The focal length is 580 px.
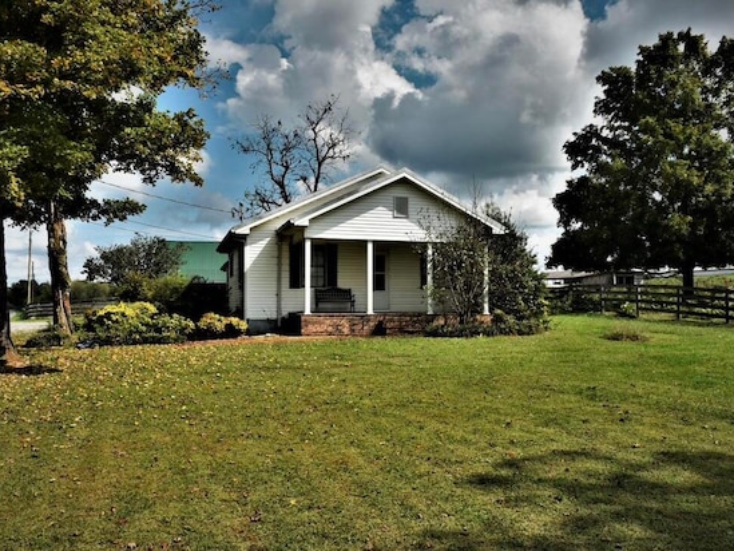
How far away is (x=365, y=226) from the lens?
19.8 m

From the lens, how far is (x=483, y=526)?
4.49 metres

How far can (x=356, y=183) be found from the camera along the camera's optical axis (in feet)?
72.7

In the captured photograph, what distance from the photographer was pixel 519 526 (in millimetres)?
4478

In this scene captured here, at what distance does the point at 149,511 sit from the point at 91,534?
504 millimetres

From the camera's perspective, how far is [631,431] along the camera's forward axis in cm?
706

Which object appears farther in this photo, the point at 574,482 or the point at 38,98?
the point at 38,98

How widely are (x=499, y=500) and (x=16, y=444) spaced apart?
563 cm

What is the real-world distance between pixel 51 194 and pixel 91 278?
3924 cm

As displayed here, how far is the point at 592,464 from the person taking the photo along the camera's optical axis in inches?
231

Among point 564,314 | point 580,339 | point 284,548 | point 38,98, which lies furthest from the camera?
point 564,314

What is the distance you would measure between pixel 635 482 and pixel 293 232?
15577mm

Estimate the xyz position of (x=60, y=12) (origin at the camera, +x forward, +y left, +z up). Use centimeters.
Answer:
(1058, 566, 486)

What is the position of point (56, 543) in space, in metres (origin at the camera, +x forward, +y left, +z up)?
(4.24, 2.30, -1.99)

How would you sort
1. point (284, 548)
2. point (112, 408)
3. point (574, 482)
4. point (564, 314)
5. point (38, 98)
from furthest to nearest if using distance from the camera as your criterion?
point (564, 314)
point (38, 98)
point (112, 408)
point (574, 482)
point (284, 548)

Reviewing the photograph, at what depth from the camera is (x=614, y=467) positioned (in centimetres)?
579

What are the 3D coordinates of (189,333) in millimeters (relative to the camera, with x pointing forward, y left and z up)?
(17548, 5426, -1774)

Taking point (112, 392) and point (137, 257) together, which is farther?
point (137, 257)

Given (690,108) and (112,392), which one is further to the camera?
(690,108)

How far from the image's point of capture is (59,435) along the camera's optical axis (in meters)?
7.19

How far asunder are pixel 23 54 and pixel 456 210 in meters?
14.4

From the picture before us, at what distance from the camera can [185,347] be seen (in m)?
15.5

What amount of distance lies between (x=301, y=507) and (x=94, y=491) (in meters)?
2.01
